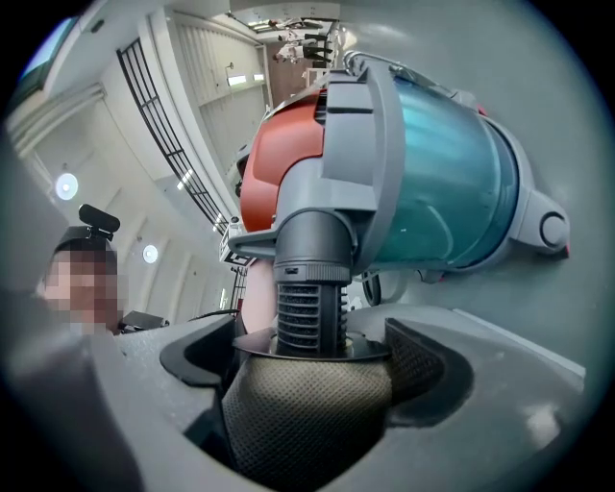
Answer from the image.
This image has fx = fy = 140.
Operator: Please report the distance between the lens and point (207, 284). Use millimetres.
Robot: 5896 millimetres
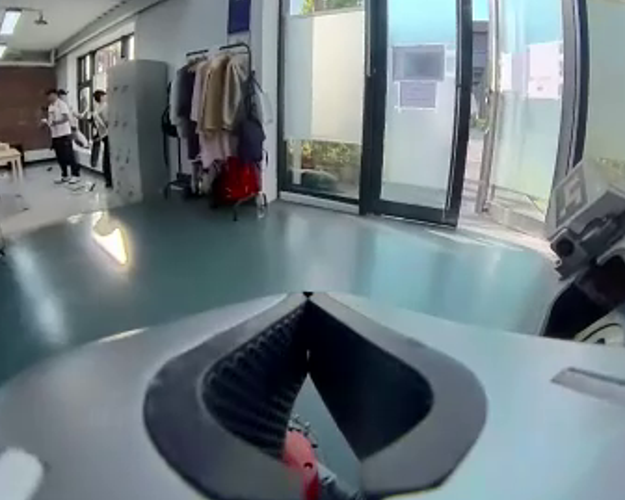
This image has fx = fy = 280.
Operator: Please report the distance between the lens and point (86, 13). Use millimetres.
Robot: 2405 millimetres
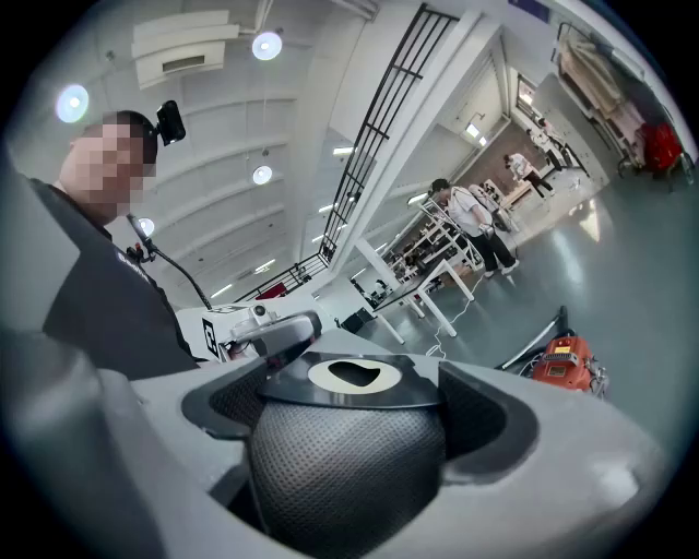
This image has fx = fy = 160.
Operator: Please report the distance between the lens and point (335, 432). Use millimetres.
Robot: 70 millimetres
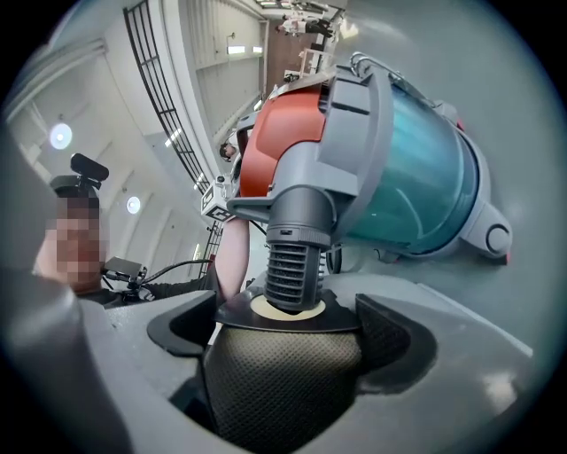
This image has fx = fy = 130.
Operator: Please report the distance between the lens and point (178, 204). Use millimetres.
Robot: 4840 millimetres
